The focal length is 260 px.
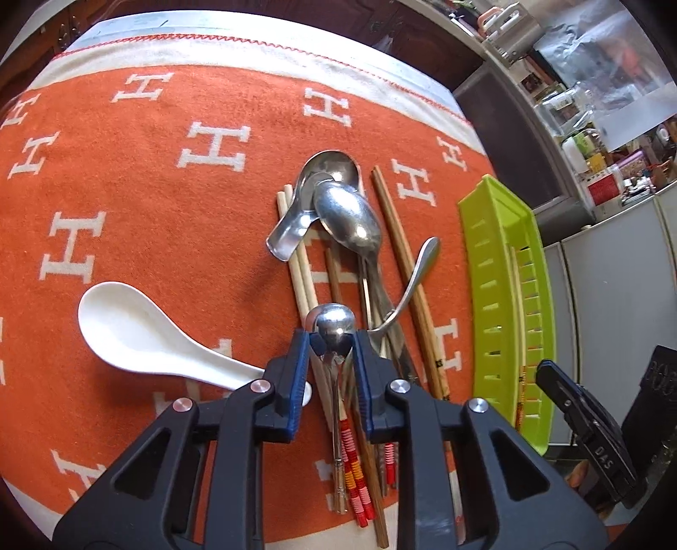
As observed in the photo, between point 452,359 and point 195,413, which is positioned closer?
point 195,413

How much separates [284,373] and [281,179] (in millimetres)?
129

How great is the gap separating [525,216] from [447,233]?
15.1 cm

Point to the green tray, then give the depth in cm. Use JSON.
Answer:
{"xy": [508, 296], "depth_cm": 17.8}

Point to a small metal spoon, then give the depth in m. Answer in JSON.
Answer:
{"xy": [337, 326], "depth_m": 0.119}

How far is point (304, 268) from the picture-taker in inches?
6.02

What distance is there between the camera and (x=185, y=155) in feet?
0.472

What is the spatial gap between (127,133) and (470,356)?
0.333 m

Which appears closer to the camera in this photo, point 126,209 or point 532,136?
point 126,209

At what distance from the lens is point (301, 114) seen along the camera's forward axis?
0.196m

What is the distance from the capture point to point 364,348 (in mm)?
104

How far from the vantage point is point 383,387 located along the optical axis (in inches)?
3.19

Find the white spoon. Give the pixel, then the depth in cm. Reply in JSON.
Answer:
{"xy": [140, 334], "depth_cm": 10.0}

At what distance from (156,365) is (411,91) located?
42.0 centimetres

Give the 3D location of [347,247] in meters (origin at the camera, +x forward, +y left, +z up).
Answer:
(0.162, -0.010, 0.011)

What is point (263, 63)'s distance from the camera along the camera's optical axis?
7.90 inches

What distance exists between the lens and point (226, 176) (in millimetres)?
153

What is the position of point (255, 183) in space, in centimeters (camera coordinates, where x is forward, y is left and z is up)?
(16.1, 5.0, 5.4)

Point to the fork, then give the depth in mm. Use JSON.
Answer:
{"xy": [406, 292], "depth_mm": 175}

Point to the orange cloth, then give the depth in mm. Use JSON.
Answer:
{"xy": [140, 203], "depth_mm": 124}

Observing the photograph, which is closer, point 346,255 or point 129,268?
point 129,268

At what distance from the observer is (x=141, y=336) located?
10.0 centimetres

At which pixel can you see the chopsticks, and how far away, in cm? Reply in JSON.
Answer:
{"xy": [305, 275], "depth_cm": 15.2}
